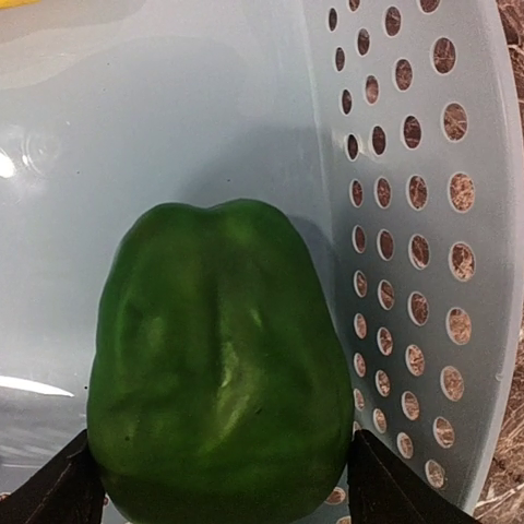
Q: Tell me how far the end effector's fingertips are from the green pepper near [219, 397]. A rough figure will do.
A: Roughly 3 centimeters
